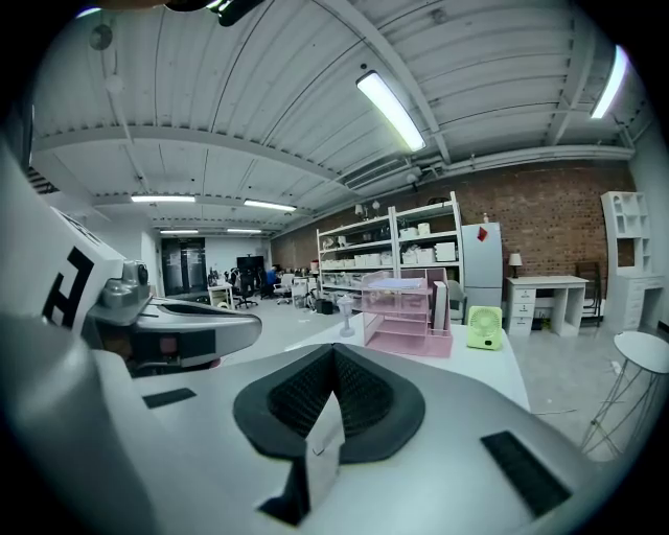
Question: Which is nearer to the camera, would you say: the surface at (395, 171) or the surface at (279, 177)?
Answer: surface at (395, 171)

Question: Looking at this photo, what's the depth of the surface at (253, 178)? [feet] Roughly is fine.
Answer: 9

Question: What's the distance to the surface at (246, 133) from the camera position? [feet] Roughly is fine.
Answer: 5

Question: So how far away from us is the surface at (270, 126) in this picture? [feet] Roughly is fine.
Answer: 5

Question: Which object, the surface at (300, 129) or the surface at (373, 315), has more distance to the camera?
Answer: surface at (300, 129)

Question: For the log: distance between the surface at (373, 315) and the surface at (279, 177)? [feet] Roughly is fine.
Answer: 10

